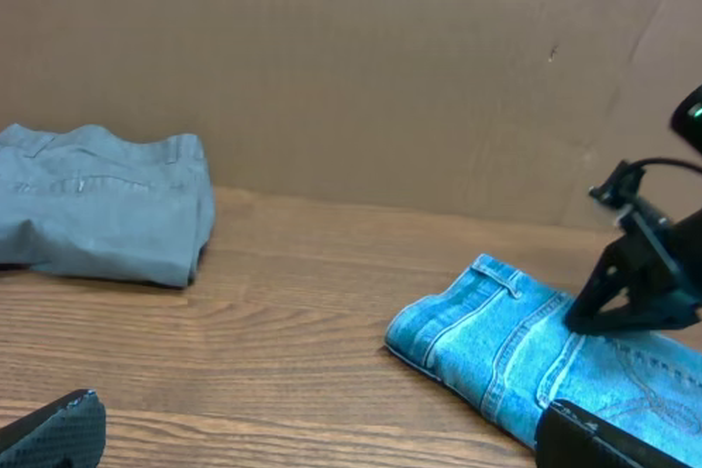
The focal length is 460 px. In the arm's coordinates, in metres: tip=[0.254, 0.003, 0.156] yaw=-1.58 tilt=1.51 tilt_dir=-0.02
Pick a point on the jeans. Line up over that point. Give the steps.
Jeans: pixel (534, 354)
Spot straight below the gripper: below the image
Error right in the image ~ 0.183 m
Error up in the image ~ 0.198 m
Image right, in the arm's axes = (cos(yaw), sin(yaw)) = (cos(-1.58), sin(-1.58)) = (-0.009, -1.000)
Image up, in the arm's axes = (-sin(yaw), cos(yaw)) = (1.000, -0.009)
Move = error right * image right + error up * image up = 0.183 * (-0.009, -1.000) + 0.198 * (1.000, -0.009) = (0.196, -0.185) m
Target = tip + move = (0.254, 0.003) + (0.196, -0.185) = (0.450, -0.182) m
Distance to move = sqrt(0.196**2 + (-0.185)**2) = 0.270 m
Lined up already (within 0.02 m)? 0.270 >= 0.02, so no
